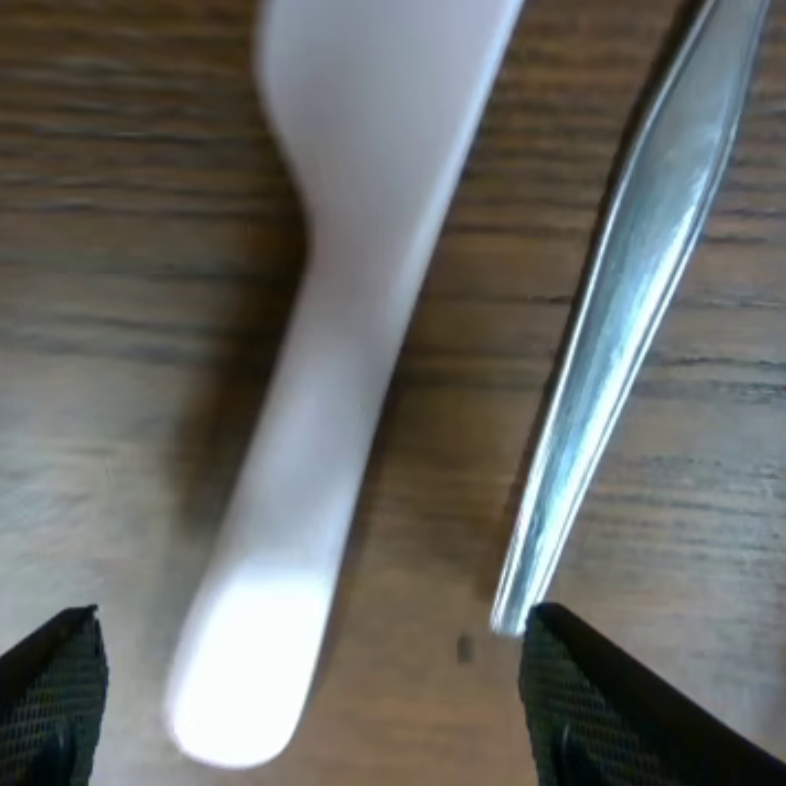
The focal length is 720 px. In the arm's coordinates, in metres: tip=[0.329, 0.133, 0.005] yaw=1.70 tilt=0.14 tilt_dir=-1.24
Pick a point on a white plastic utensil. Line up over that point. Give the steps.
White plastic utensil: at (376, 58)
Going straight down, the gripper lands at: (325, 577)
Gap right in the image ≈ 0.004 m
Gap up in the image ≈ 0.070 m
Image right, in the arm's axes = (cos(yaw), sin(yaw)) = (cos(1.70), sin(1.70)) = (-0.129, 0.992)
Image up, in the arm's axes = (-sin(yaw), cos(yaw)) = (-0.992, -0.129)
Move = gap right × image right + gap up × image up = 0.004 × (-0.129, 0.992) + 0.070 × (-0.992, -0.129) = (-0.070, -0.005) m
New position = tip + move = (0.329, 0.133) + (-0.070, -0.005) = (0.259, 0.128) m
Length of the move = √((-0.070)² + (-0.005)²) = 0.070 m
Lined up to begin with (within 0.02 m)? 0.070 ≥ 0.02, so no
